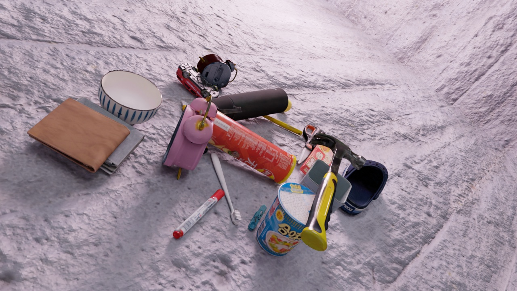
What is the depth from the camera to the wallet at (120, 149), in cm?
63.1
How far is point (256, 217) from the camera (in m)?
0.69
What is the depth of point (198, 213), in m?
0.63
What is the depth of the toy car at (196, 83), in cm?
91.7
